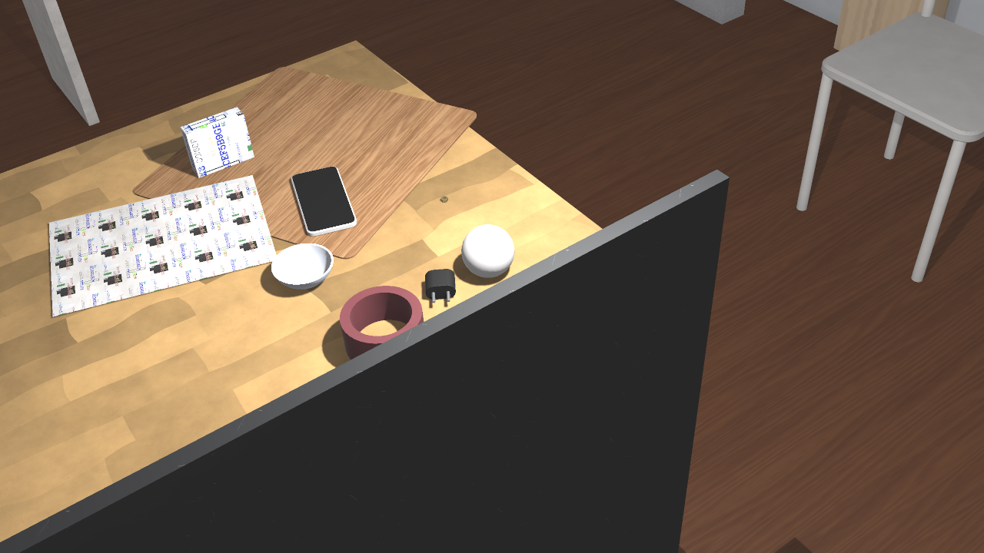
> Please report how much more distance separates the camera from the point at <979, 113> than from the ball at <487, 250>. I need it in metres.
1.06 m
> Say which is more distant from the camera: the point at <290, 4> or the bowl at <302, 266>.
the point at <290, 4>
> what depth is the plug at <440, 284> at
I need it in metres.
1.32 m
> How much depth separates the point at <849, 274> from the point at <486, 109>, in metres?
0.65 m
